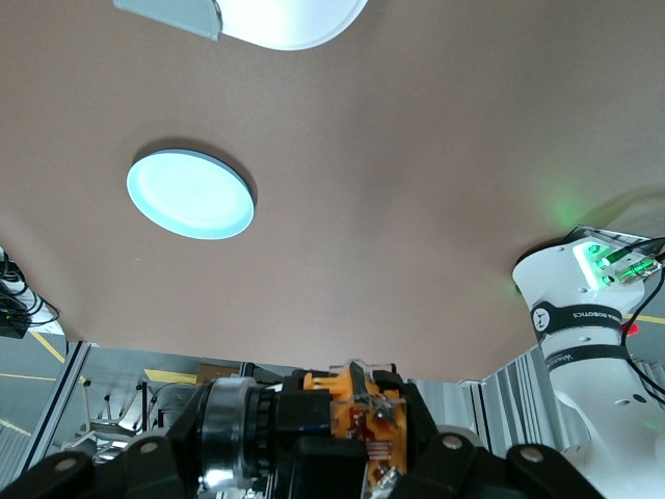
Question: Between the spot at (539,247) and the spot at (294,304), which is at greater depth?
Answer: The spot at (294,304)

Question: Is the spot at (196,248) or is the spot at (135,96) the farther one from the camera?
Answer: The spot at (196,248)

Question: What is the depth separation between the spot at (368,75) and the spot at (505,178), the farther of the two in millimeters? Write numbers in words.
Answer: One hundred thirteen millimetres

Question: Please estimate how far the spot at (135,96) lies from the spot at (368,75). Answer in millimeters. Write numbers in words.
Answer: Two hundred eighty millimetres

Question: How distant is the spot at (170,470) from the spot at (539,247) in millimeters? Write numbers in words.
Answer: Seven hundred six millimetres

